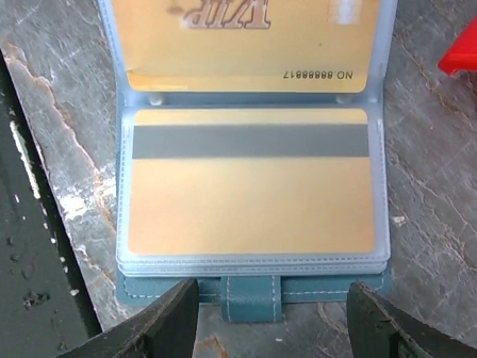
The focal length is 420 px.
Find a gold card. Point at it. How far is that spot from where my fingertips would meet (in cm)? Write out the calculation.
Where the fingertips would meet: at (271, 289), depth ≈ 14.9 cm
Gold card: at (192, 36), depth ≈ 13.7 cm
Forward = object depth - fingertip depth = 13.7 - 14.9 = -1.2 cm
Right of the fingertips ≈ -2.6 cm
Down from the fingertips ≈ -8.5 cm
Straight-line distance = √(forward² + right² + down²) = √((-1.2)² + (-2.6)² + (-8.5)²) = 9.0 cm
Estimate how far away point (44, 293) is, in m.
0.160
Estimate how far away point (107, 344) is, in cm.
9.0
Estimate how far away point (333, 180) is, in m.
0.151
